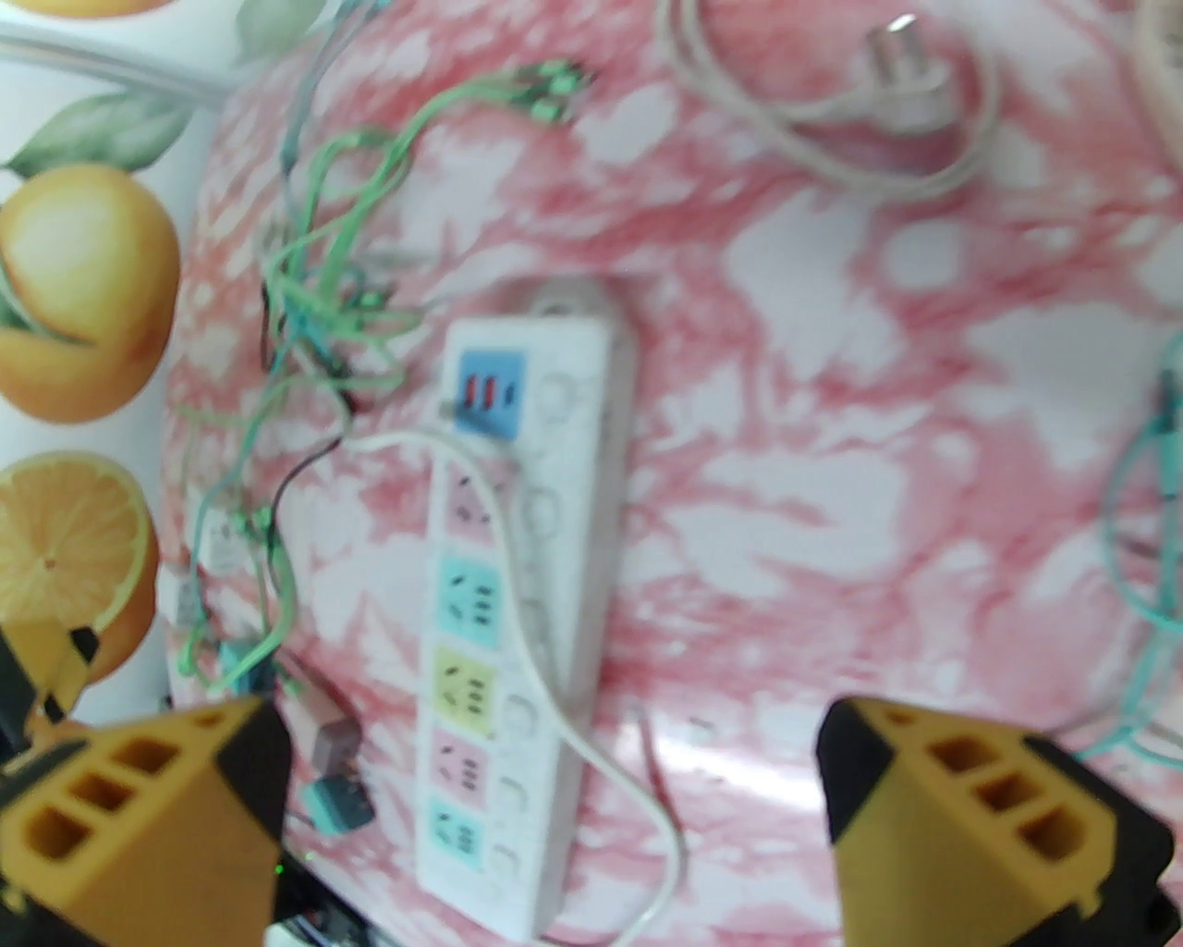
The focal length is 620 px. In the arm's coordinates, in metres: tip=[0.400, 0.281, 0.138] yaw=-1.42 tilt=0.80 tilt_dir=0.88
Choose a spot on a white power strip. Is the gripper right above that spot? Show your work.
White power strip: at (540, 386)
Where the gripper would land: (780, 614)
Error right in the picture: about -0.078 m
Error up in the picture: about 0.084 m
Picture right, in the arm's axes = (cos(yaw), sin(yaw)) = (cos(-1.42), sin(-1.42)) = (0.150, -0.989)
Picture up, in the arm's axes = (-sin(yaw), cos(yaw)) = (0.989, 0.150)
Move = error right * picture right + error up * picture up = -0.078 * (0.150, -0.989) + 0.084 * (0.989, 0.150) = (0.071, 0.090) m
Goal = tip + move = (0.400, 0.281) + (0.071, 0.090) = (0.471, 0.371) m
Length of the move = sqrt(0.071^2 + 0.090^2) = 0.115 m
Lined up (within 0.02 m)? 0.115 >= 0.02, so no
